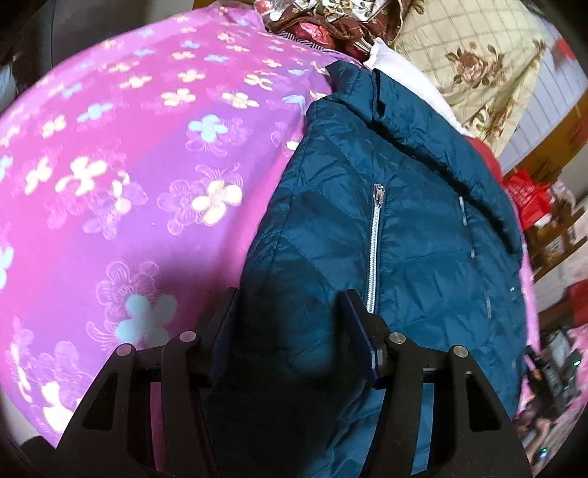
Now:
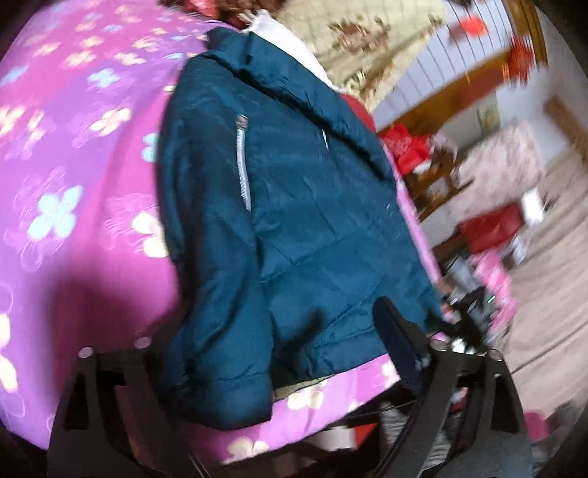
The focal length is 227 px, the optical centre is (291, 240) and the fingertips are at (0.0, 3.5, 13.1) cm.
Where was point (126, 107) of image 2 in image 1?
[237, 176]
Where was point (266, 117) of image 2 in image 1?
[405, 186]
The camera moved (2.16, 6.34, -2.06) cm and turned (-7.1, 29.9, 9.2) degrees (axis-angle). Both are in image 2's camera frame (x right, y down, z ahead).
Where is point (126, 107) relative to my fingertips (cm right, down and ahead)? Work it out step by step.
In image 1: (237, 176)
Lens distortion: too large to triangulate
Estimated depth ≈ 14.2 cm
Right of the camera ≈ -15.5 cm
Down from the camera ≈ -12.5 cm
Offset = (right, down, depth) - fingertips = (-15.5, -12.5, 14.2) - (0.0, 3.5, 13.1) = (-15.5, -16.0, 1.1) cm
Would closing now pinch that exact spot? no
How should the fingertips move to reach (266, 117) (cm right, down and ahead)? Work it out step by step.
In image 1: (405, 186)
Lens distortion: too large to triangulate
Estimated depth ≈ 25.7 cm
Right of the camera ≈ -3.2 cm
Down from the camera ≈ -15.6 cm
Offset = (right, down, depth) - fingertips = (-3.2, -15.6, 25.7) - (0.0, 3.5, 13.1) = (-3.2, -19.1, 12.6) cm
Would closing now pinch that exact spot? no
